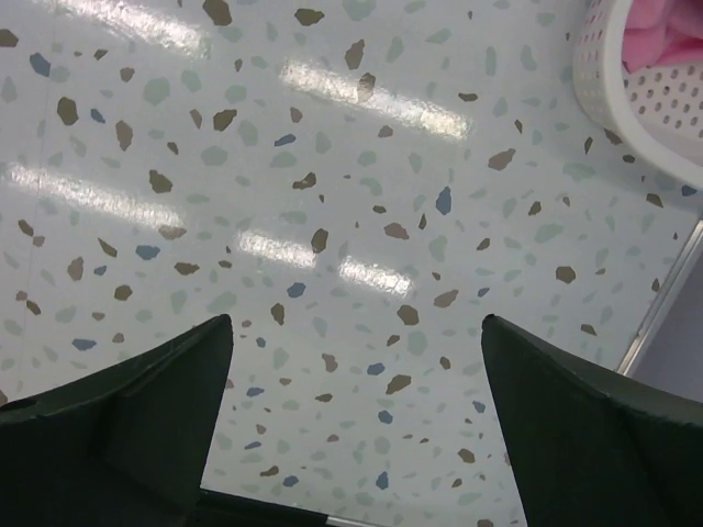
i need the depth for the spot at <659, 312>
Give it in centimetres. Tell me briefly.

The estimated depth of the spot at <659, 312> from the camera is 38cm.

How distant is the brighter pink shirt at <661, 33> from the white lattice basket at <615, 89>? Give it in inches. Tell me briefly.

From the white lattice basket at <615, 89> to the brighter pink shirt at <661, 33> it is 3in.

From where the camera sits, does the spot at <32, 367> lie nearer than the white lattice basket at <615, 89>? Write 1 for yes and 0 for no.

0

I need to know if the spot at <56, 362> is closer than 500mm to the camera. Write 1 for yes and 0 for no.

1

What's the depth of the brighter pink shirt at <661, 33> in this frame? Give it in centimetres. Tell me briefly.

From the viewpoint of this photo, the brighter pink shirt at <661, 33> is 27cm away.

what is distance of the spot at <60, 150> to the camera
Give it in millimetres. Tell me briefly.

From the lens, the spot at <60, 150> is about 314mm away.

